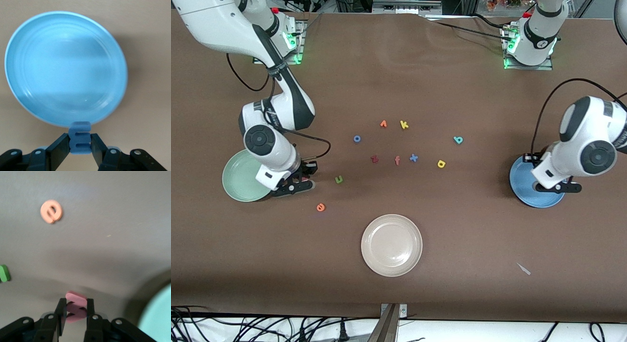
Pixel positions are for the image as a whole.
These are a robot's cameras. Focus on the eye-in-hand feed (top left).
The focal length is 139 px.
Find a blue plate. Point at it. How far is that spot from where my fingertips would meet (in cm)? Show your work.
Where the fingertips would meet: at (80, 139), depth: about 16.4 cm
Blue plate: at (66, 67), depth: about 23.7 cm
Ahead = object depth - fingertip depth = 23.7 - 16.4 = 7.3 cm
Right of the fingertips: about -2.8 cm
Down from the fingertips: about -9.5 cm
Total distance = sqrt(ahead^2 + right^2 + down^2) = sqrt(7.3^2 + (-2.8)^2 + (-9.5)^2) = 12.3 cm
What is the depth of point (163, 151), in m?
0.320
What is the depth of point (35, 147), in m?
0.333
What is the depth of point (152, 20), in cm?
20.4
